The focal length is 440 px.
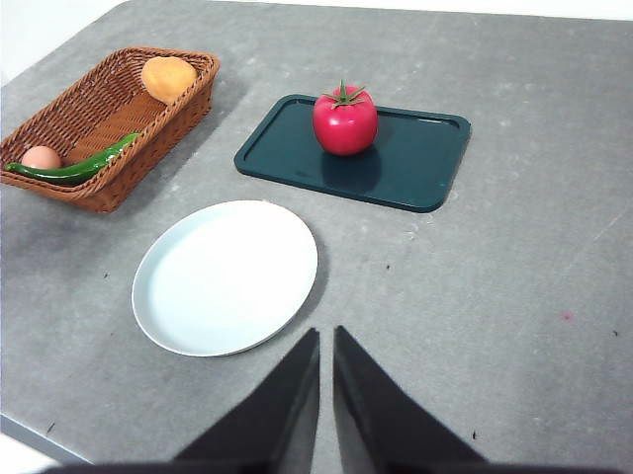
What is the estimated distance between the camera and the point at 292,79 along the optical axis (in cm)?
68.2

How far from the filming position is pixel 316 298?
426mm

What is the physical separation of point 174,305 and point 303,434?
37.8 cm

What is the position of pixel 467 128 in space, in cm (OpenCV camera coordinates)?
(17.3, -13.0, 54.2)

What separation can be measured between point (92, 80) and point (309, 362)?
2.233 feet

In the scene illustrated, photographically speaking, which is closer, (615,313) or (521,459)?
(521,459)

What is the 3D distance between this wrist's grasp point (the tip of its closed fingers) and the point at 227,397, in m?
0.285

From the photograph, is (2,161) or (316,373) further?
(2,161)

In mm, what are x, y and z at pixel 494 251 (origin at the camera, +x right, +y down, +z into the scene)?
(165, 15, 434)

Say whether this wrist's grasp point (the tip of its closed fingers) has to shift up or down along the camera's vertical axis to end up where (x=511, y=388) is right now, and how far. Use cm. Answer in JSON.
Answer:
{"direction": "down", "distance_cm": 9.0}

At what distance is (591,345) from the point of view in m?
0.363

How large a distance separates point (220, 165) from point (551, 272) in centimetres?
39.9

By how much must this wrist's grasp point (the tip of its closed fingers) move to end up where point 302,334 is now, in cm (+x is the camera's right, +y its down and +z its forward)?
(-2.1, 6.0, 28.1)

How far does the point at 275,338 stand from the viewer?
0.404 meters

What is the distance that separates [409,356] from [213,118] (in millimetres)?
445

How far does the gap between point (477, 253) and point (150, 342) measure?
0.322 meters

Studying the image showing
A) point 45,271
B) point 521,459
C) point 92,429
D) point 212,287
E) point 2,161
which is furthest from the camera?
point 2,161

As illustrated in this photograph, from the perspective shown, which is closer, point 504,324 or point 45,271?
point 504,324

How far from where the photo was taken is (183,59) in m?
0.639

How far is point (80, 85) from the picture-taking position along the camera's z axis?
0.627 m

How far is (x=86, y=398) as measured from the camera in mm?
392

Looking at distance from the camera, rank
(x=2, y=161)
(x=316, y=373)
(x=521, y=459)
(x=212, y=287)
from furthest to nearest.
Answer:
1. (x=2, y=161)
2. (x=212, y=287)
3. (x=521, y=459)
4. (x=316, y=373)

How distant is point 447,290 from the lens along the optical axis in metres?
0.413

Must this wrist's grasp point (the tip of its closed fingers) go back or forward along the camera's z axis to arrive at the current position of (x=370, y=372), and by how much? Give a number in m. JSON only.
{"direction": "back", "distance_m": 0.030}

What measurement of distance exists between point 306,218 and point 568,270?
262 mm

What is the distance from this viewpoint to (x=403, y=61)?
671 millimetres

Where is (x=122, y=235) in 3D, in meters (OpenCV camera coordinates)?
(-0.233, 0.000, 0.516)
